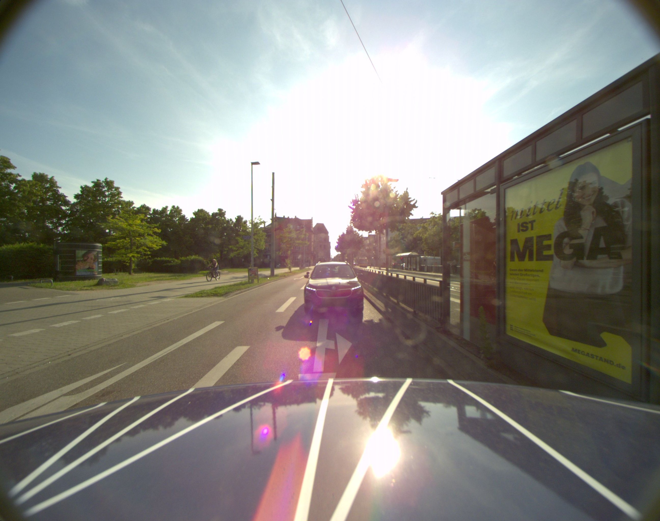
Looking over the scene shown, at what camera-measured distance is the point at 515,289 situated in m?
2.51

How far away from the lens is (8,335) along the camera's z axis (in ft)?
17.0

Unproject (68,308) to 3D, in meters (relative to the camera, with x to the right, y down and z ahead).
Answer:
(-8.84, 1.54, 7.79)

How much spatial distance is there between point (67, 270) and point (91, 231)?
78.6 feet

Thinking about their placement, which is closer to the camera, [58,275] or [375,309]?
[375,309]

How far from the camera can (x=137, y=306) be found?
846cm

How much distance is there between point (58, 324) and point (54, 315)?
1.48 meters

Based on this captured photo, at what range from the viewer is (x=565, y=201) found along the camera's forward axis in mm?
2034

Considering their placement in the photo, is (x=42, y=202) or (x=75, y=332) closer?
(x=75, y=332)

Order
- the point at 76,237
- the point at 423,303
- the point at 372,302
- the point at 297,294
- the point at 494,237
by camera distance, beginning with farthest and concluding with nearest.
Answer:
the point at 76,237 > the point at 297,294 > the point at 372,302 > the point at 423,303 > the point at 494,237

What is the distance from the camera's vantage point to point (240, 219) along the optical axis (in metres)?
55.9

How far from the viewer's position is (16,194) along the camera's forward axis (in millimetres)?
25257

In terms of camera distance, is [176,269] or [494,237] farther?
[176,269]

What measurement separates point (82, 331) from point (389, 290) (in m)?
8.53

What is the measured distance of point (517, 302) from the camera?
8.26ft

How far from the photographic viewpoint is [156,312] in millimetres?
7769

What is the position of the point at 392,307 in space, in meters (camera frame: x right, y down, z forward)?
(1.95, 1.41, 7.40)

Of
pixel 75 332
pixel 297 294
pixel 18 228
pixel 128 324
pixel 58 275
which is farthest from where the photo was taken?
pixel 18 228

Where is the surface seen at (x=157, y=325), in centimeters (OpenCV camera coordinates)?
(-482, 174, 641)

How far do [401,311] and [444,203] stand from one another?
3667 mm

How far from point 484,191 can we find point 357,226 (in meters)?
8.65

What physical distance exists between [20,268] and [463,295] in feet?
92.0

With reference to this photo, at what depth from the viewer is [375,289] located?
10.6 metres
